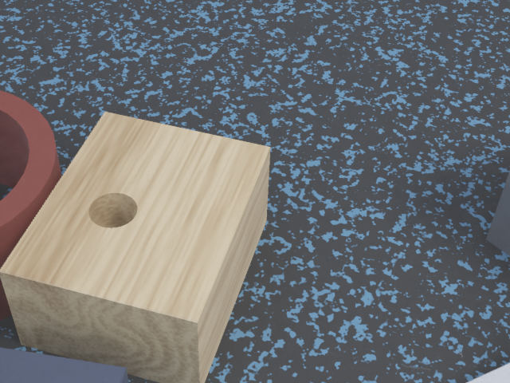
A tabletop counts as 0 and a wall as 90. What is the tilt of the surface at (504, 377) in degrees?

about 0°

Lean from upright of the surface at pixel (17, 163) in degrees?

about 0°

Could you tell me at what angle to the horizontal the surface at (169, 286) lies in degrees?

about 0°

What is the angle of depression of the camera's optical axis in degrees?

about 45°

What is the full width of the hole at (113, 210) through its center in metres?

about 0.02 metres

